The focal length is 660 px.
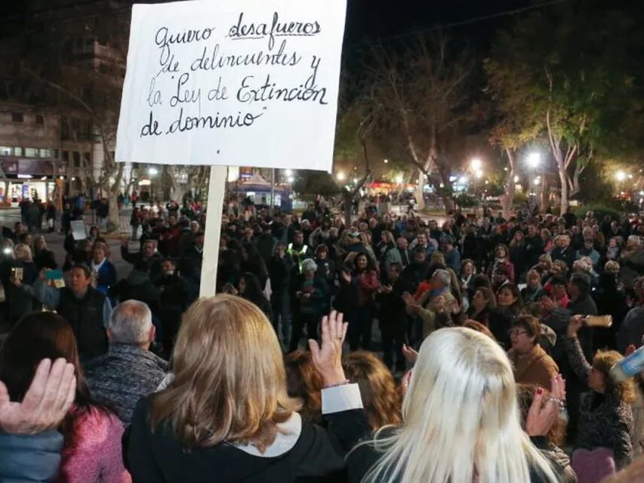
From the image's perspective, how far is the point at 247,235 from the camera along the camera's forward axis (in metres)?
13.8

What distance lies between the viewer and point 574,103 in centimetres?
2835

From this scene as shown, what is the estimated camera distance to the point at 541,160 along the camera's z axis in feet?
147

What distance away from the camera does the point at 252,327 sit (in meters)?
2.32

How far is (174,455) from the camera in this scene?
2.12 meters

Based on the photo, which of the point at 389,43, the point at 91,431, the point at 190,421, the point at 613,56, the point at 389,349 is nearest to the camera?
the point at 190,421

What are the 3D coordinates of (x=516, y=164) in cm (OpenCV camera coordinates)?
(1102, -435, 3716)

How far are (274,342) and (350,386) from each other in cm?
34

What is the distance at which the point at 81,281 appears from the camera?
6276mm

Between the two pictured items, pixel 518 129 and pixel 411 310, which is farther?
pixel 518 129

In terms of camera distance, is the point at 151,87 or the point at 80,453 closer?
the point at 80,453

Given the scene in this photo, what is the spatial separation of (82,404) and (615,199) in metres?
37.3

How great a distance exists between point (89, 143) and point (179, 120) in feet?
197

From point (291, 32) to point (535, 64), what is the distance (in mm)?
28006

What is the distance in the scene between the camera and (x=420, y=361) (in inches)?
81.2

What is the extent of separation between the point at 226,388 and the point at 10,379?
112 cm

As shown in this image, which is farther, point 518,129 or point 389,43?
point 389,43

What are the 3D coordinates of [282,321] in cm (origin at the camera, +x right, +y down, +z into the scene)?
(-58, 118, 978)

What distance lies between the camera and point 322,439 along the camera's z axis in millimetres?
2212

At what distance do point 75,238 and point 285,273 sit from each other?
8520 millimetres

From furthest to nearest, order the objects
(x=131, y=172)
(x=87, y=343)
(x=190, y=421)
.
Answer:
(x=131, y=172) > (x=87, y=343) > (x=190, y=421)

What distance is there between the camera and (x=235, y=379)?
2.21 m

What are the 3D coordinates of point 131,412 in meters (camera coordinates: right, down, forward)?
(-0.95, 0.86, 3.32)
